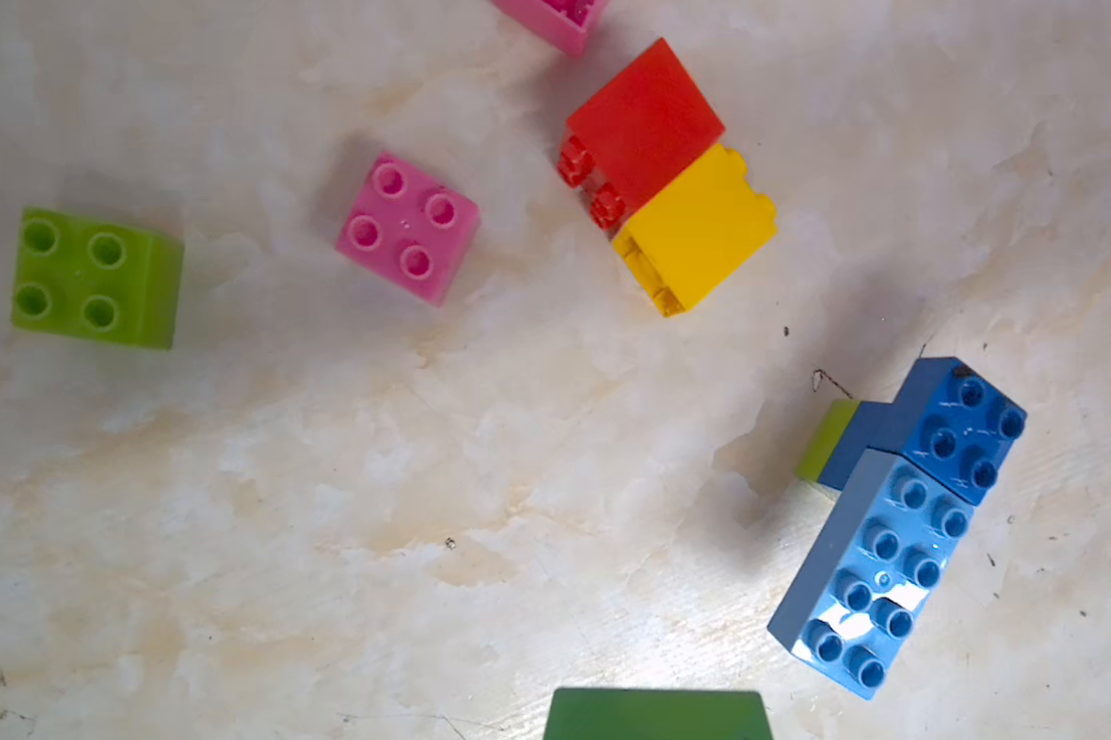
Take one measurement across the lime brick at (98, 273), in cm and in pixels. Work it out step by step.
Actual size ≈ 3.0 cm
Edge pixels: (87, 339), (107, 222)
Size in pixels = √((107 - 87)² + (339 - 222)²) = 119 px
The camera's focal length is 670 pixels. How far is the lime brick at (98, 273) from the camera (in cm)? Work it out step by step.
Distance from the camera = focal length × actual size / size in pixels = 670 × 3.0 / 119 = 16.9 cm
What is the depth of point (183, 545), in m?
0.21
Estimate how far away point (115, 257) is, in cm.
18.5
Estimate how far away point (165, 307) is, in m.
0.20
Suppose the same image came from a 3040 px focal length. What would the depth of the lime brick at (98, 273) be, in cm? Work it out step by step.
Distance from the camera = focal length × actual size / size in pixels = 3040 × 3.0 / 119 = 76.6 cm
